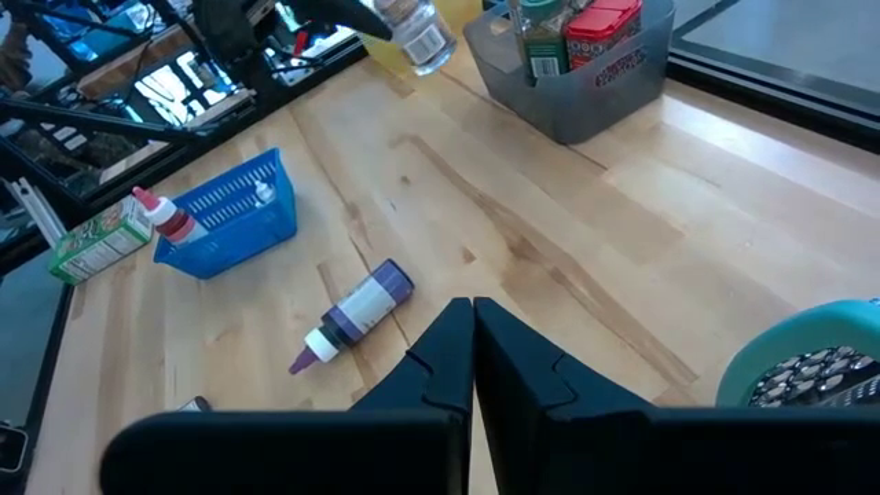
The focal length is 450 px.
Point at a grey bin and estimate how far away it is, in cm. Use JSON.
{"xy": [572, 105], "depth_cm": 39.7}
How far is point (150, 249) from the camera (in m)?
0.60
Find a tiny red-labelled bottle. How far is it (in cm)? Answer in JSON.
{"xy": [175, 224], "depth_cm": 45.3}
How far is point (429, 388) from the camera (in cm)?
6.3
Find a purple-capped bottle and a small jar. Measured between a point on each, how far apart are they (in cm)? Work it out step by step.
Purple-capped bottle: at (382, 290), depth ≈ 36.0 cm
Small jar: at (422, 36), depth ≈ 32.1 cm
Offset in the image plane ≈ 19.1 cm
Depth offset = 36.0 - 32.1 = 3.9 cm
Straight-line distance = √(offset in the image plane² + depth offset²) = √(19.1² + 3.9²) = 19.5 cm
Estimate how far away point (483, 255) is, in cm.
38.7
